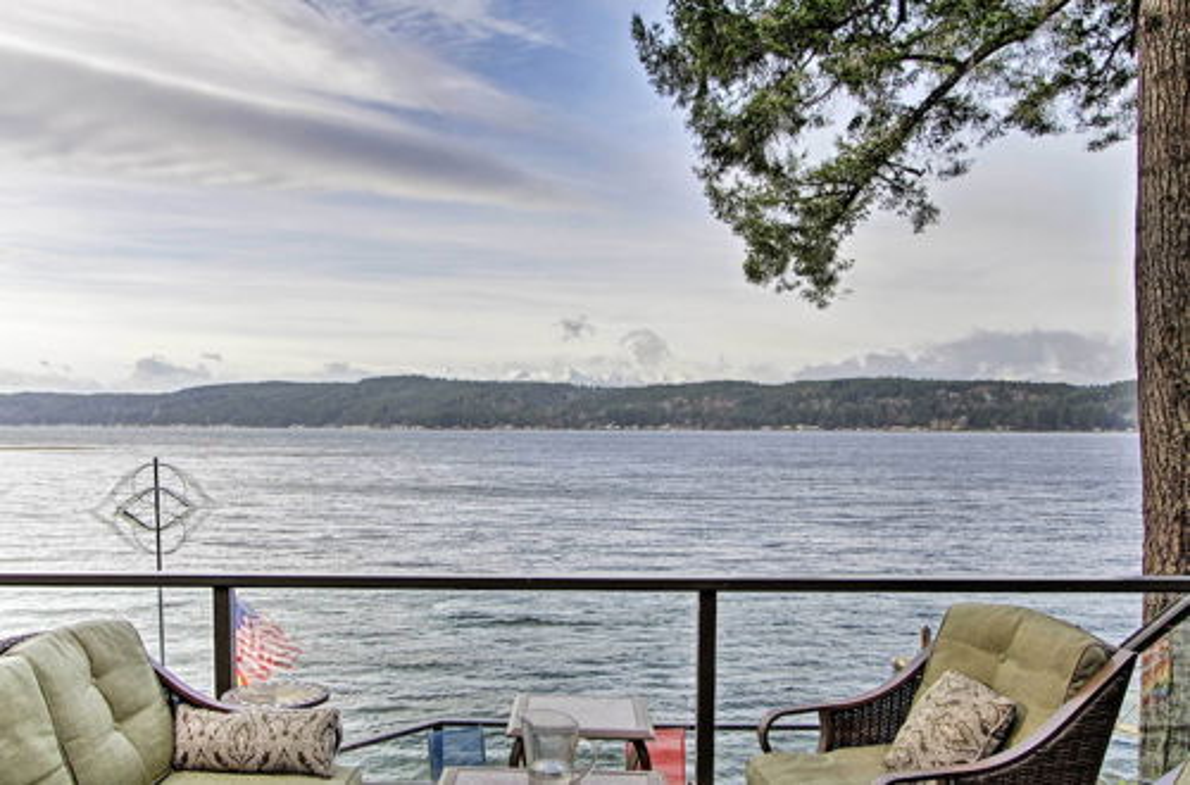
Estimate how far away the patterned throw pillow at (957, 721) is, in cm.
306.1
